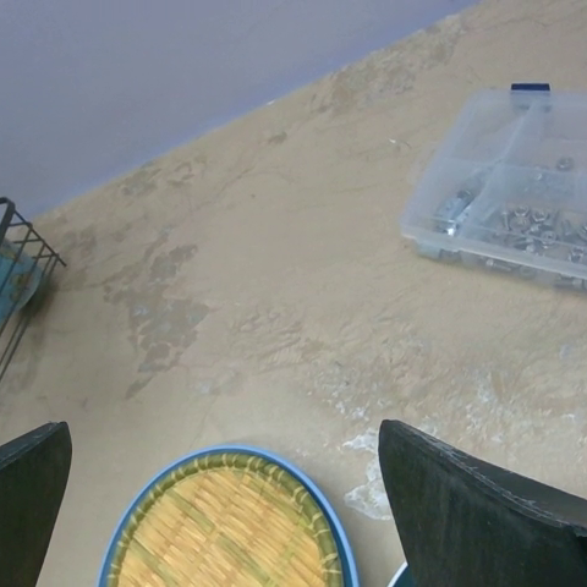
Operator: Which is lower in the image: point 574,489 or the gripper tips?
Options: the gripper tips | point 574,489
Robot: point 574,489
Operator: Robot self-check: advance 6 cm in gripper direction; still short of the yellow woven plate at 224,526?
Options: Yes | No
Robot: Yes
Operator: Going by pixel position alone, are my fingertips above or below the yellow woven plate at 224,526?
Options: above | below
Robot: above
